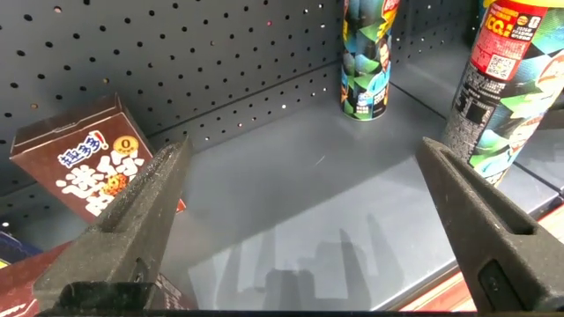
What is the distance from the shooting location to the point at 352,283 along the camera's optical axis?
0.266 meters

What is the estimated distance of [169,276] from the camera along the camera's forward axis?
0.968ft

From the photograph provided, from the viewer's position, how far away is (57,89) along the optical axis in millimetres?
293

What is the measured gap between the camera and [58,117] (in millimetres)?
257

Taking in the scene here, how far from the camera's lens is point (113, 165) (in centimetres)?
26.7

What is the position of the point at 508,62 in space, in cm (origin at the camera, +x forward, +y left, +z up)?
(20.1, -15.8, 6.9)

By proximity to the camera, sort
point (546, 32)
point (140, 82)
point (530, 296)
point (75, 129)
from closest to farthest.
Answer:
point (530, 296) < point (546, 32) < point (75, 129) < point (140, 82)

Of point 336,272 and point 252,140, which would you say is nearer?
point 336,272

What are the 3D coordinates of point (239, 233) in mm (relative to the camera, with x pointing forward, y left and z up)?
(318, 46, -78)

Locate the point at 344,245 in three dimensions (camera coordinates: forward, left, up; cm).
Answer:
(29.4, -6.3, -8.3)

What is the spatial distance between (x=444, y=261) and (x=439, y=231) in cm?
3.3

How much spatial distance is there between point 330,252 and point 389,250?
5.6 cm

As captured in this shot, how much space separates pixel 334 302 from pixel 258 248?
0.298 ft

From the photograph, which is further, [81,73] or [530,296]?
[81,73]

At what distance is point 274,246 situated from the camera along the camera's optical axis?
0.302 metres

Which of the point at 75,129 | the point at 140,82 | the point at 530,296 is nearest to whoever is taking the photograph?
the point at 530,296

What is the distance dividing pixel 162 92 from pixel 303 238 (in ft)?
0.770

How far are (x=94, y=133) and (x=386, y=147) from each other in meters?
0.323

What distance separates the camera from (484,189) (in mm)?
91

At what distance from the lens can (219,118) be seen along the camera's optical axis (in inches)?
15.88

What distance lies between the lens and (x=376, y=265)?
275mm

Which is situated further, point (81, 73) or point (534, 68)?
point (81, 73)

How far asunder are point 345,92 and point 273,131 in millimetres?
116
